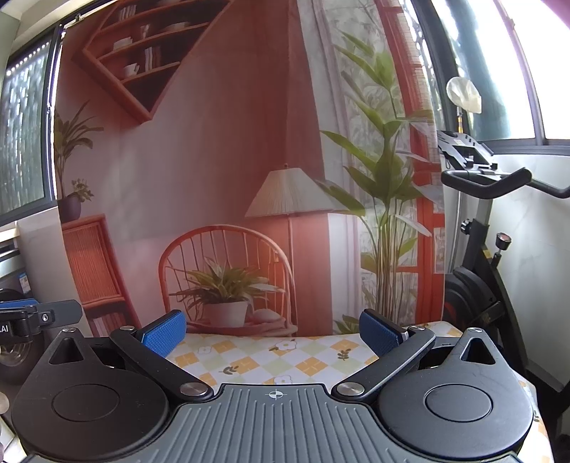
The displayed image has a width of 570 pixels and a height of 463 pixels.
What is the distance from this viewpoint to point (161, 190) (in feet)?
2.30

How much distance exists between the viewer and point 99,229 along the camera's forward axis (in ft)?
2.36

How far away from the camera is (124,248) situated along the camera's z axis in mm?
743

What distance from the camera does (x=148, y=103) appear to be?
24.90 inches

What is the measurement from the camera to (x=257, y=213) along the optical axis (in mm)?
732

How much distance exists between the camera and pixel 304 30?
1.953 ft

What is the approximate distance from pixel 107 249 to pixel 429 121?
3.621 feet

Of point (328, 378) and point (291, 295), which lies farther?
point (291, 295)

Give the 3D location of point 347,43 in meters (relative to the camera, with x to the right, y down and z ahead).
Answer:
(0.226, -0.625, 0.608)

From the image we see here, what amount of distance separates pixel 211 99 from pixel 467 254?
3.164 ft

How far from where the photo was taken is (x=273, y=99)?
0.65 m

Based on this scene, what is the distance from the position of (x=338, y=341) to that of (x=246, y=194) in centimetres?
47.0

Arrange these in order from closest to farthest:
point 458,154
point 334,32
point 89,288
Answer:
1. point 334,32
2. point 458,154
3. point 89,288

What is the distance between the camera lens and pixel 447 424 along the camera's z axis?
38 millimetres

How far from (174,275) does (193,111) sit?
49.3 cm

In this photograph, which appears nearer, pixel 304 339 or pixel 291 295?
pixel 304 339

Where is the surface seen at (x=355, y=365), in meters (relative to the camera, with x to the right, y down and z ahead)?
(0.191, 0.273, 0.555)

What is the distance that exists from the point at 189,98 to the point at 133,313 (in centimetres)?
72.5

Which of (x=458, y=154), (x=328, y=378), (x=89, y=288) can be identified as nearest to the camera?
(x=328, y=378)

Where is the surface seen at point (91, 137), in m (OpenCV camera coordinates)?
(-0.574, -0.350, 0.643)

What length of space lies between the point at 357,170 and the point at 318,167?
0.12m

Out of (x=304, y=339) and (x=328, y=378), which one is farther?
(x=304, y=339)

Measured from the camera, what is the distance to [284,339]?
0.72 meters
